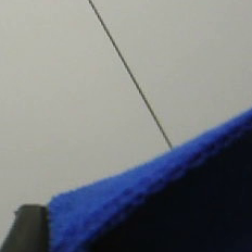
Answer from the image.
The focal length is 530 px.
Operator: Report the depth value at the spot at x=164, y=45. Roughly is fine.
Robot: approx. 61cm
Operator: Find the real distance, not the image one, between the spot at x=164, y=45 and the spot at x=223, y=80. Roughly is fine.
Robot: approx. 8cm
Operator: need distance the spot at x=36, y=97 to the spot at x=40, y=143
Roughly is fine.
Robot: approx. 5cm
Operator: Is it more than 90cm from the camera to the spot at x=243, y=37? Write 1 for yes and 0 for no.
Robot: 0
